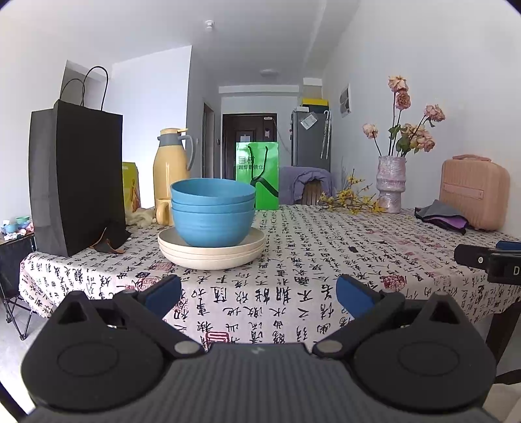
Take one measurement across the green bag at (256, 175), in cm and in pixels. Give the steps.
Physical span ≈ 17.1 cm
Opposite edges: (235, 175), (278, 175)
Span in the image = 278 - 235 = 43 px
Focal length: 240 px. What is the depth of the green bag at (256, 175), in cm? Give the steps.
Distance = focal length × physical span / span in the image = 240 × 17.1 / 43 = 95.4 cm
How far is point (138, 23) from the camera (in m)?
1.981
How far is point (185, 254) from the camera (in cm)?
35.8
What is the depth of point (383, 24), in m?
1.293
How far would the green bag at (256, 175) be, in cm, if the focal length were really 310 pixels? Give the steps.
Distance = focal length × physical span / span in the image = 310 × 17.1 / 43 = 123.3 cm
